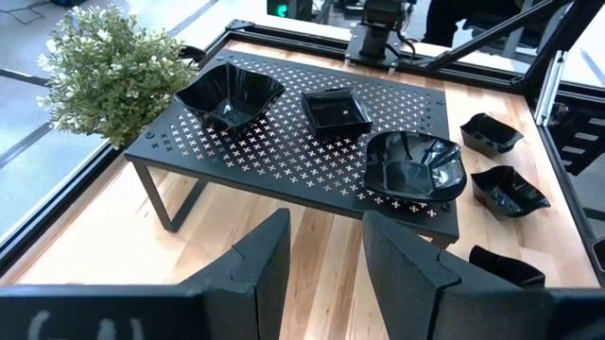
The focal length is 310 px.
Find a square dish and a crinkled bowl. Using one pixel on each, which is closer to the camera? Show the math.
Square dish: pixel (337, 111), depth ≈ 34.0 cm
Crinkled bowl: pixel (414, 167), depth ≈ 28.8 cm
Depths: 28.8 < 34.0
Closer: crinkled bowl
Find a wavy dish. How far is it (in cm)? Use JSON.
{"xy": [229, 93], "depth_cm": 35.8}
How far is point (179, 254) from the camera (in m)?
0.392
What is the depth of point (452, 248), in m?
0.424
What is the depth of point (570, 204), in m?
0.491
